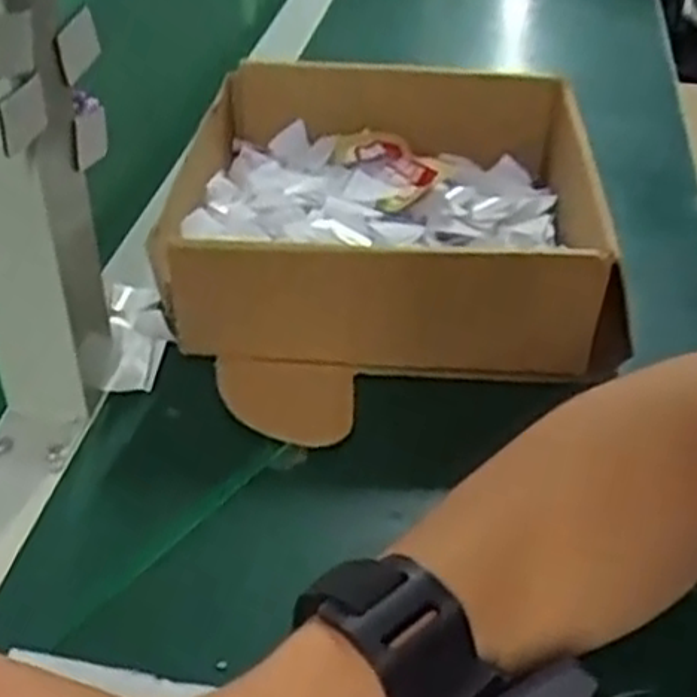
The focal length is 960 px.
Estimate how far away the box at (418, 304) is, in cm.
53.8
